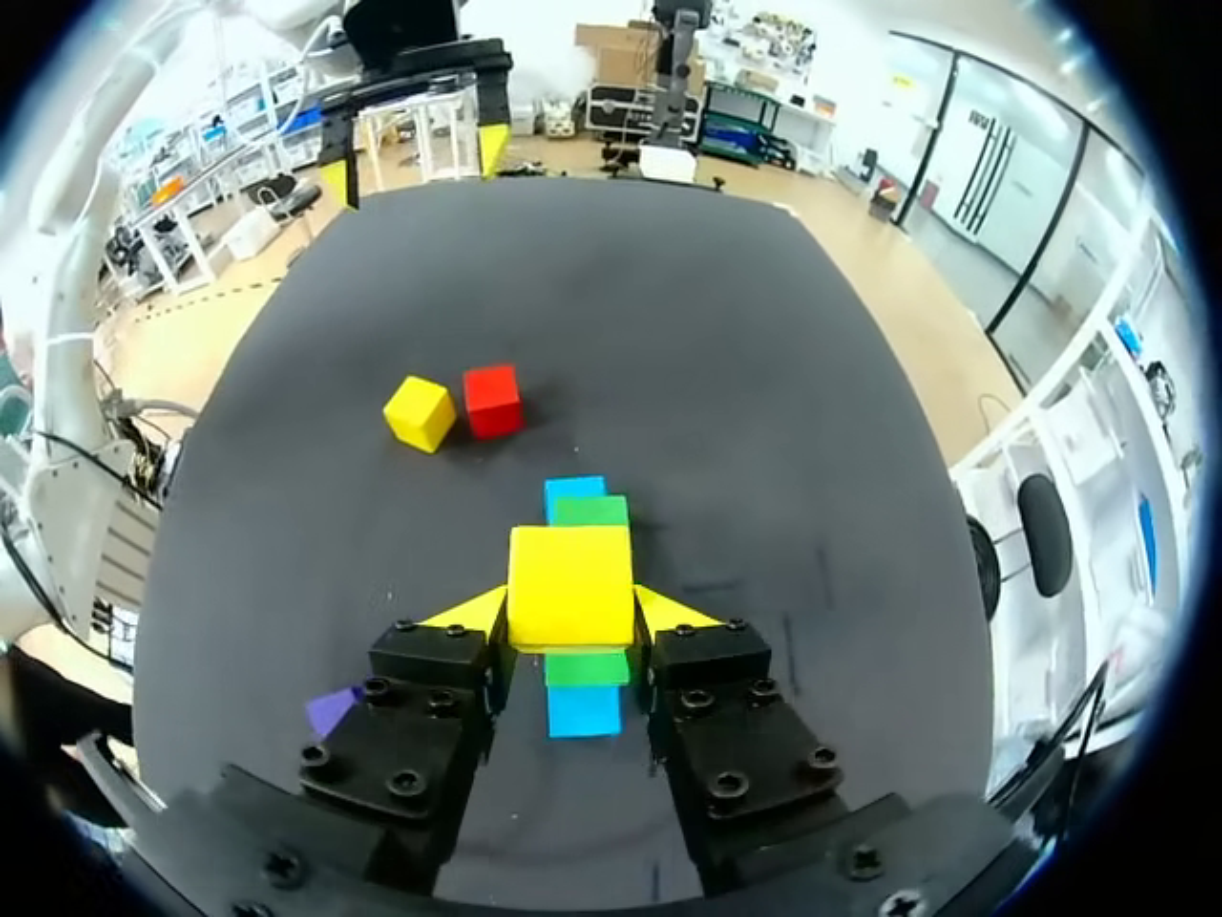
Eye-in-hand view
Prompt: Does the red cube near x=489, y=390 measure wider than 7 centimetres? (Y/N)
Response: N

Prompt: Which horizontal direction must the yellow cube near x=417, y=411 itself travel to be centred in the picture?
Response: right

Prompt: Hey, the place where the green cube near x=575, y=511 is: how would the yellow cube near x=417, y=411 have to move to get there, in the camera's left/right, up/down and forward/back?
Response: right 9.3 centimetres / down 4.6 centimetres / back 5.8 centimetres

